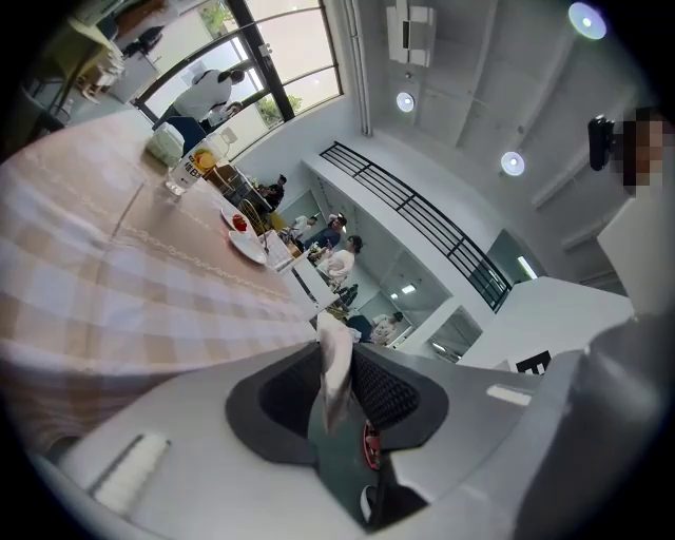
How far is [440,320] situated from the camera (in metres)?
2.524

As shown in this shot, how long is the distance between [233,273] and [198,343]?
0.201 metres

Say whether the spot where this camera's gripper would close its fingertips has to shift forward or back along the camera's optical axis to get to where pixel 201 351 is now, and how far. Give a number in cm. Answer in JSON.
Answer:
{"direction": "forward", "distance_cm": 2.1}

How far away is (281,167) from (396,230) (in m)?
3.467

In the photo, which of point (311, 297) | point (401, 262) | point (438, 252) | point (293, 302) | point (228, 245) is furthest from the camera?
point (401, 262)

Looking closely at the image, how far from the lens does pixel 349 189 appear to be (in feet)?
11.907

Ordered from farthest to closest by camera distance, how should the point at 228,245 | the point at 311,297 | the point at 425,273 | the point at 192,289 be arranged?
the point at 425,273 → the point at 311,297 → the point at 228,245 → the point at 192,289

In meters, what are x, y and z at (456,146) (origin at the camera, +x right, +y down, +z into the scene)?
(3.308, -3.337, 3.165)

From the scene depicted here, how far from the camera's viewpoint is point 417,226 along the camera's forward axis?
320.3cm

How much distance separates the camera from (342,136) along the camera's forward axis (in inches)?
163.79

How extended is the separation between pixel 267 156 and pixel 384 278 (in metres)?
4.918

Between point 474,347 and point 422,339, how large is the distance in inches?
42.28

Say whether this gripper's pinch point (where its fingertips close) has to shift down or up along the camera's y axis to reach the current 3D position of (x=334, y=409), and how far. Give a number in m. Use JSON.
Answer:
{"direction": "down", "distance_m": 0.037}

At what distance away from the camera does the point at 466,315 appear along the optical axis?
98.22 inches

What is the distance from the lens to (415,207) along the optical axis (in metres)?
3.308

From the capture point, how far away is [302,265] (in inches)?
37.51

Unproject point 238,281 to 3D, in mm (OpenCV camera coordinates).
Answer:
(-209, 32, 309)

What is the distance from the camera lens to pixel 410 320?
4972mm

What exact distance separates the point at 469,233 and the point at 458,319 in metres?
1.868

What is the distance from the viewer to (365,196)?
3.498 meters

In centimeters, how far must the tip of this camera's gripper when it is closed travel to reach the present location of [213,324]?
18.4

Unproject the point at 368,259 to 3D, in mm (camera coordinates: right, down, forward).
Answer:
(1056, -204, 5222)

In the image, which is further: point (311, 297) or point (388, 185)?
point (388, 185)

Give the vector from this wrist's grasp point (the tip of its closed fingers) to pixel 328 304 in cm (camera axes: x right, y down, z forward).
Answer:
(-5.2, 15.1, 72.7)

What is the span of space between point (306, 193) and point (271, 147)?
1991mm

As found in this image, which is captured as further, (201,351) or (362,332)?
(362,332)

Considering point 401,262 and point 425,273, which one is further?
point 401,262
